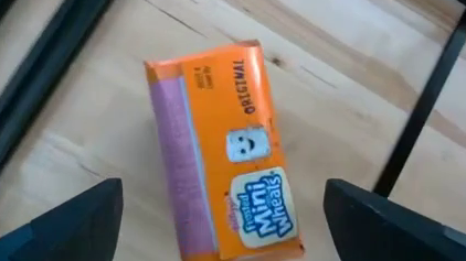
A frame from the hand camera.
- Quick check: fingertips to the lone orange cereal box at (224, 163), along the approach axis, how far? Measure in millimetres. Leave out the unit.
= 5
